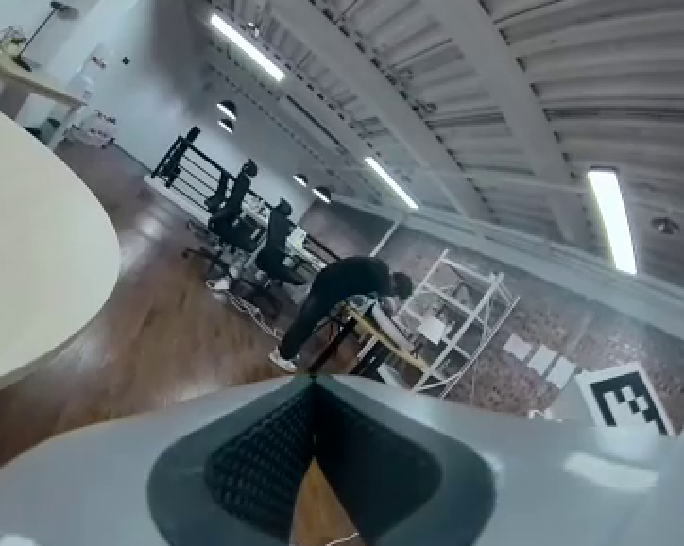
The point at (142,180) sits 346 centimeters from the camera.
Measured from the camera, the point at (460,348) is 308 centimeters away.
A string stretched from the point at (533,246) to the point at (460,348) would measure 145 centimeters.
